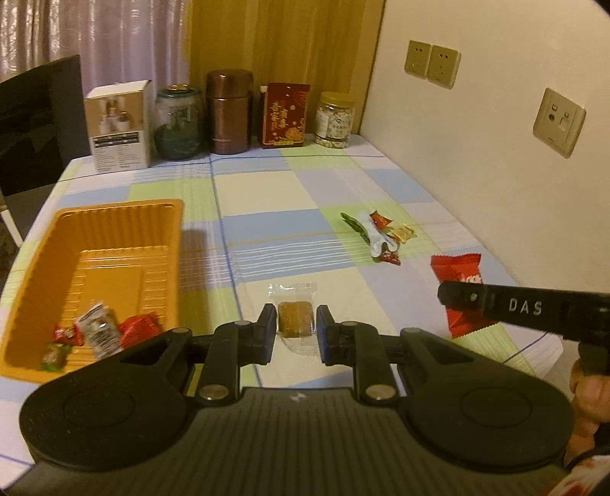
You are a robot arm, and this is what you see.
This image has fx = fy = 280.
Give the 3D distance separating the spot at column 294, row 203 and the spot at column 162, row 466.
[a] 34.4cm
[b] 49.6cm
b
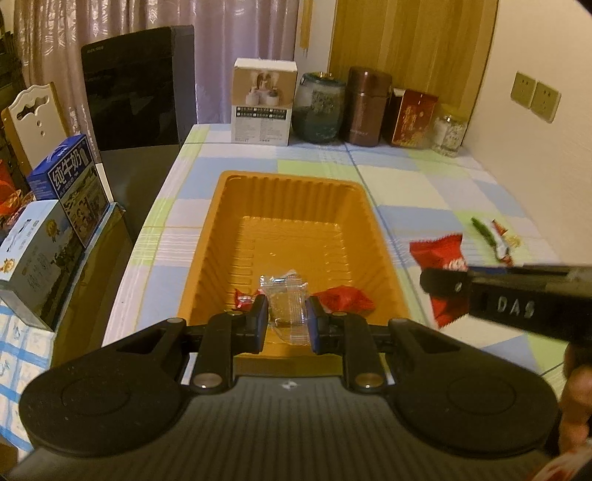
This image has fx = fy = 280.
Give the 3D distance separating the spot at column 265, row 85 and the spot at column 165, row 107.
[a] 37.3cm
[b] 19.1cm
a
